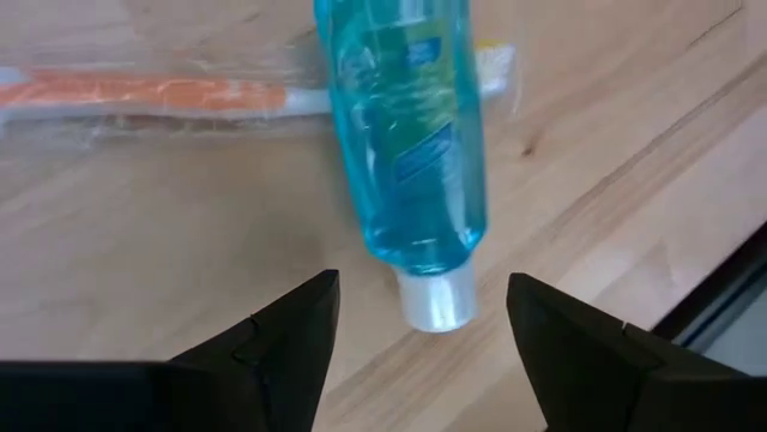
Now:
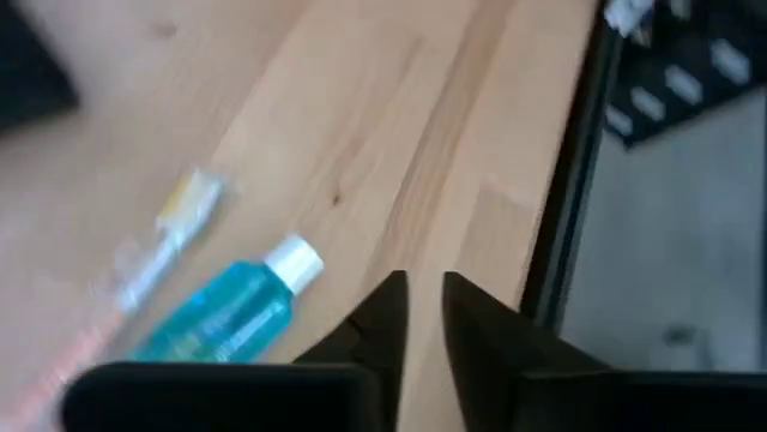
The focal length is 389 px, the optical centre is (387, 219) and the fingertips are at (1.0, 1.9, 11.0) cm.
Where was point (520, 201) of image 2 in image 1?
[676, 282]
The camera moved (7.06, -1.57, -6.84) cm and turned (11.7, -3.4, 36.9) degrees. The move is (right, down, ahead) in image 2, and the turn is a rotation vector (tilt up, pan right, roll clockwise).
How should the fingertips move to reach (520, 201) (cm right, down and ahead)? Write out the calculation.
Match in image 1: (676, 282)
Lens distortion: small
With the camera's turn undone = (676, 282) rotated by (-11.7, 3.4, -36.9) degrees = (717, 158)
Shift in x = 717 - 520 = 197 px
Pixels from centre = 717 - 387 = 330 px
Depth = (focal length * move right - pixels from centre * move ahead) / shift = (389 * 7.06 - 330 * (-6.84)) / 197 = (2746.34 - (-2257.2)) / 197 = 5003.54 / 197 = 25.4 cm
Right of the camera = (x - centre x) * depth / focal length = (520 - 387) * 25.4 / 389 = 8.7 cm
Down from the camera = (y - centre y) * depth / focal length = (201 - 219) * 25.4 / 389 = -1.2 cm
Offset = (right, down, depth) - fingertips = (8.7, -1.2, 25.4) - (1.0, 1.9, 11.0) = (7.7, -3.1, 14.4) cm
Between the fingers? no
